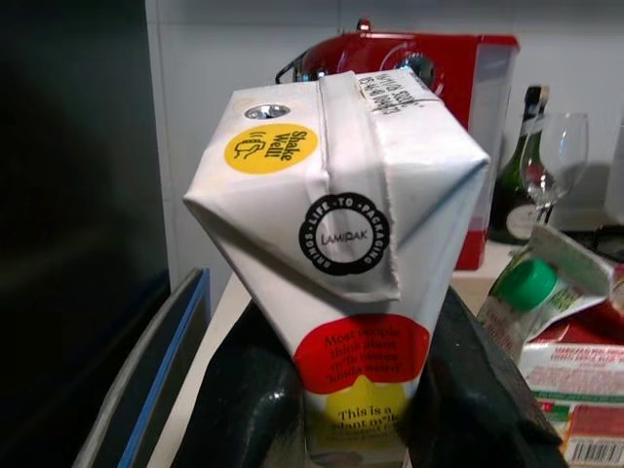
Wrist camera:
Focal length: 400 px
Between the white carton located at column 337, row 253 and pixel column 368, row 33, the one lying at greater depth is pixel column 368, row 33.
Measured from the camera, pixel column 583, row 327 is 189 millimeters away.
Of pixel column 173, row 139 and pixel column 354, row 404, the one nearer the lens is pixel column 354, row 404.
From where the picture was taken, pixel column 149, row 55 is about 587 millimeters away.
Between pixel column 546, row 312 and pixel column 190, row 208, the greater distance from the camera belongs to pixel column 546, row 312.
A string stretched from the white carton located at column 337, row 253 to pixel column 546, row 312 would measure 176 millimeters.
